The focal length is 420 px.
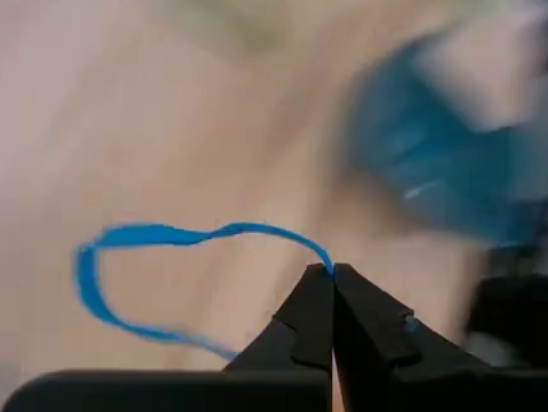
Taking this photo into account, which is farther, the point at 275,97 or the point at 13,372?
the point at 275,97

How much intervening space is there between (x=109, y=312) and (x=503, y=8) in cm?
43.7

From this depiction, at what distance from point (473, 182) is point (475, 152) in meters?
0.03

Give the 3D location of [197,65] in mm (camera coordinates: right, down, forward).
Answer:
(-43, -80, 240)

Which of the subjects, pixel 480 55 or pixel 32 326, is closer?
pixel 32 326

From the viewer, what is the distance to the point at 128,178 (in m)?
0.22

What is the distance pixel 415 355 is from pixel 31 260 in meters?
0.19

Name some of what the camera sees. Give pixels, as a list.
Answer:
- blue rubber band [133,260]

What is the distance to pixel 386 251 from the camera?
0.32 metres

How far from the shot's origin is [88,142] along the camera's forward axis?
0.21 m

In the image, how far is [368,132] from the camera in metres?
0.30

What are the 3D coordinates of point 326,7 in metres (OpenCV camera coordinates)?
(0.036, -0.137, 0.287)

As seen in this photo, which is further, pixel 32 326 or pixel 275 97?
pixel 275 97

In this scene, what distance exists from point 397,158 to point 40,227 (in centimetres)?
24.4

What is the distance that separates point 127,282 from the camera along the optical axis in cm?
21.9

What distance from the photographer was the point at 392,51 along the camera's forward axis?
320 millimetres

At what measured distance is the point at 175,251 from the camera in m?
0.23

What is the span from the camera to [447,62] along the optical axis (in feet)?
1.16
